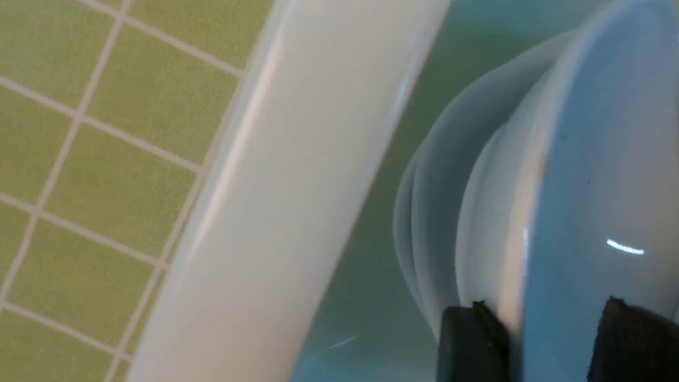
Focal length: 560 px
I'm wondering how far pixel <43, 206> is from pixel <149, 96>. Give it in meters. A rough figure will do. 0.06 meters
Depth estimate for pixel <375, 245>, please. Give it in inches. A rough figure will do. 8 inches
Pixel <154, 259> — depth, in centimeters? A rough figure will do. 21 centimeters
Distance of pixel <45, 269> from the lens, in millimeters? 207 millimeters
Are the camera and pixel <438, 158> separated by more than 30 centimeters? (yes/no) no
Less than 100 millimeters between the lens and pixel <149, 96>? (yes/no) no
